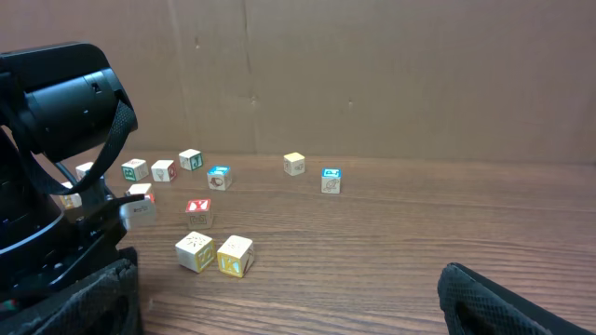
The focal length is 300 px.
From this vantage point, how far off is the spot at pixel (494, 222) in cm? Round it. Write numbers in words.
forty-one centimetres
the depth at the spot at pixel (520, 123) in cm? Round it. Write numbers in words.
fifty-six centimetres
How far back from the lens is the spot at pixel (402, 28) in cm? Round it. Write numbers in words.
fifty-one centimetres
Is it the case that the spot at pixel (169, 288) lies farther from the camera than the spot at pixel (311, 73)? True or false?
false
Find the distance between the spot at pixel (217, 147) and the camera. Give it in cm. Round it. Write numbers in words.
sixty-six centimetres
